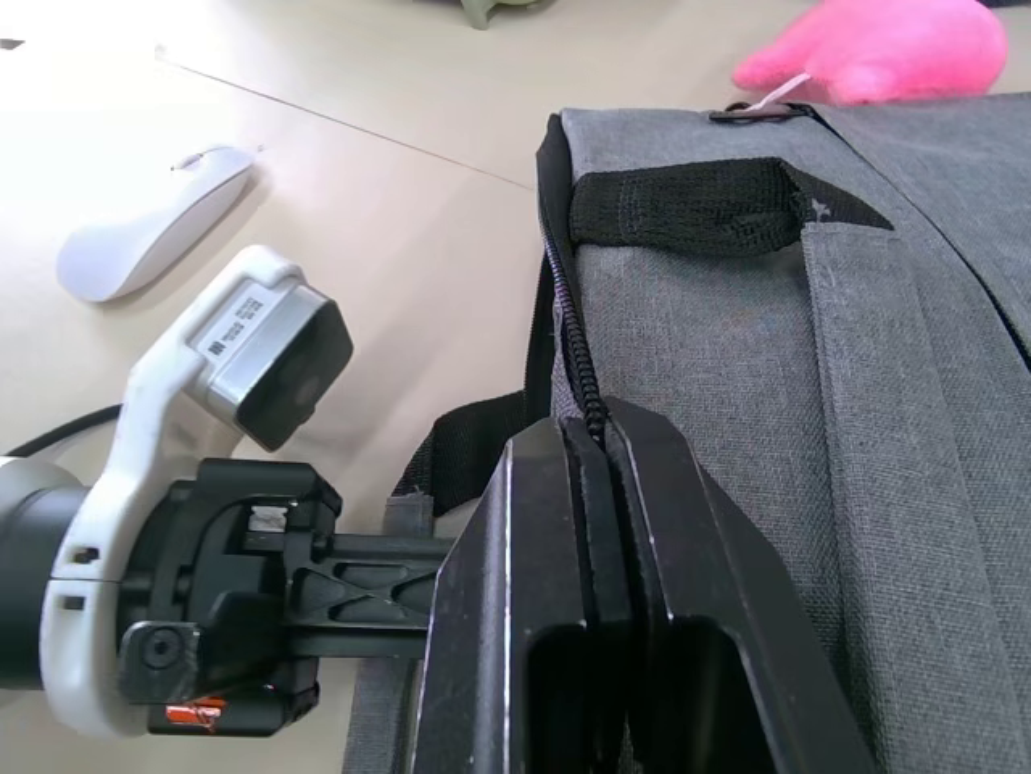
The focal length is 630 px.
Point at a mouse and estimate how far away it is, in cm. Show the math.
Pixel: (116, 253)
Endpoints: (68, 289), (249, 154)
Apparent span = sqrt((249 - 68)**2 + (289 - 154)**2) = 226 px
True span ~ 11.4 cm
Depth = focal length * true span / apparent span = 630 * 11.4 / 226 = 31.8 cm
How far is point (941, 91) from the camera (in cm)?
24.9
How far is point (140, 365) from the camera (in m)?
0.152
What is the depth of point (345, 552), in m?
0.138
